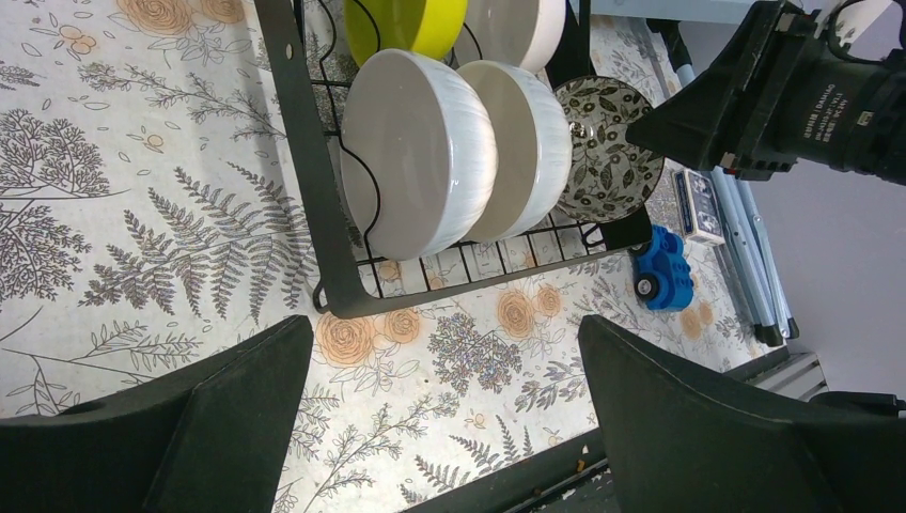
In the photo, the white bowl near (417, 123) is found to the left of the gripper.
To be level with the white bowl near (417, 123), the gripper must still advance 13 cm.
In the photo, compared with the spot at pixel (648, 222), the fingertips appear lower.
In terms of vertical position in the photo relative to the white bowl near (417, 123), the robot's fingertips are further down.
